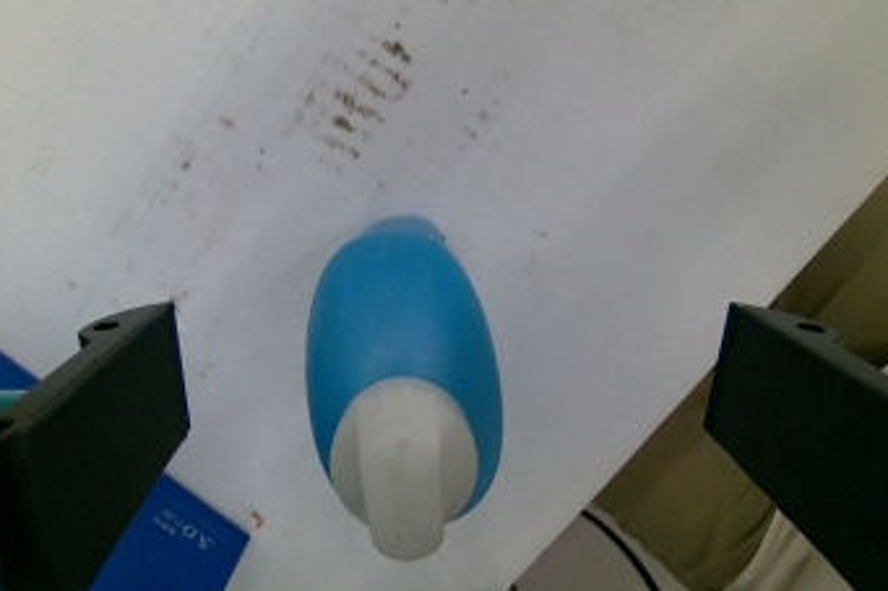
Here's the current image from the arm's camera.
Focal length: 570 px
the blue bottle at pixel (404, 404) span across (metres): 0.049
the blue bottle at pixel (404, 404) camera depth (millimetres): 122
